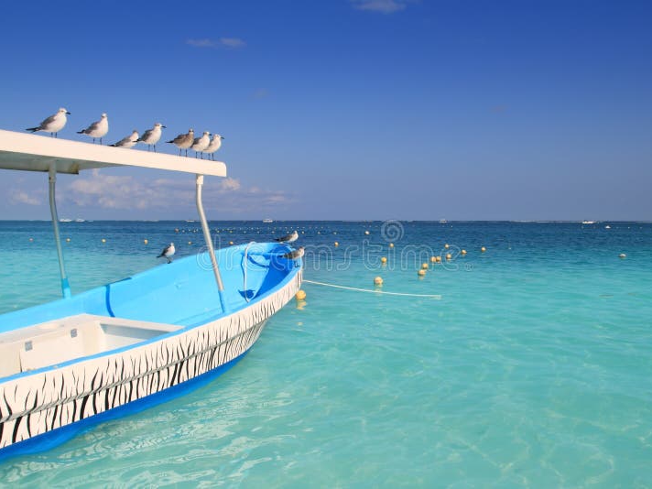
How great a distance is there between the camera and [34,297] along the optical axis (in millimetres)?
14765

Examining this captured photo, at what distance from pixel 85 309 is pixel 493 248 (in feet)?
115

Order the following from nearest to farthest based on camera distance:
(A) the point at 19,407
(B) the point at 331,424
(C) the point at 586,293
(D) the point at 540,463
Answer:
(A) the point at 19,407
(D) the point at 540,463
(B) the point at 331,424
(C) the point at 586,293

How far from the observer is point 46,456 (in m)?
4.86

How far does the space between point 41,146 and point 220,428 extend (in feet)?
12.3

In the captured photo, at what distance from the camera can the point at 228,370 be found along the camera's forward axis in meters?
7.43

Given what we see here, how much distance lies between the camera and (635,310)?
12357 millimetres

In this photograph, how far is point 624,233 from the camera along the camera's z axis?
7694cm

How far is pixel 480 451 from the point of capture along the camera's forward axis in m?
5.07

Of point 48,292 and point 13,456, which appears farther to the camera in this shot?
point 48,292

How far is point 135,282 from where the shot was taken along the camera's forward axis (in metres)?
9.05

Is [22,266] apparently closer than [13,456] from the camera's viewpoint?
No

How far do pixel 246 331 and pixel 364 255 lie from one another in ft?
77.9

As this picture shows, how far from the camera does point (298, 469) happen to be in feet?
15.7

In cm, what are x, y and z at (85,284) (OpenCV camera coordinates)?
(-919, 153, 1792)

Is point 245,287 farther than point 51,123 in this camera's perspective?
Yes

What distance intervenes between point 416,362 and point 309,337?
2.58 m

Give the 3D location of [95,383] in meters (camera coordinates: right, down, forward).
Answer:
(-2.32, 1.40, 4.72)

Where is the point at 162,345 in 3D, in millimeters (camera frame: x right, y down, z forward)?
(-1883, 1169, 5386)

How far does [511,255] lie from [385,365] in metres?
25.1

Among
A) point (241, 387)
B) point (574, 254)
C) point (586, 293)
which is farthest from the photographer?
point (574, 254)

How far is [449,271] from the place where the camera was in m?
21.3

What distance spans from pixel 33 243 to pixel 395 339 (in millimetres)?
45837
